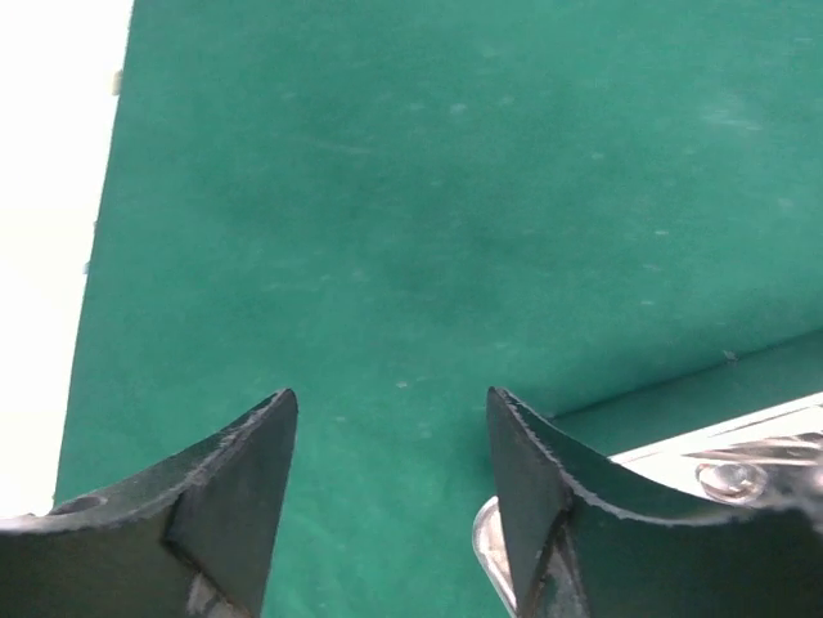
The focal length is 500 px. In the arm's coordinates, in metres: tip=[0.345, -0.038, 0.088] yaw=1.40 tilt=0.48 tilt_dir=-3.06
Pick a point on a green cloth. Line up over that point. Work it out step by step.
Green cloth: at (387, 209)
Where the gripper would land: (420, 308)
Error right in the picture ≈ -0.013 m
Error up in the picture ≈ 0.041 m
Picture right, in the arm's axes = (cos(yaw), sin(yaw)) = (cos(1.40), sin(1.40)) = (0.170, 0.985)
Picture up, in the arm's axes = (-sin(yaw), cos(yaw)) = (-0.985, 0.170)
Move = error right × picture right + error up × picture up = -0.013 × (0.170, 0.985) + 0.041 × (-0.985, 0.170) = (-0.043, -0.006) m
Target = tip + move = (0.345, -0.038) + (-0.043, -0.006) = (0.302, -0.044) m
Distance to move = √((-0.043)² + (-0.006)²) = 0.043 m
Lined up before the move (within 0.02 m)? 0.043 ≥ 0.02, so no
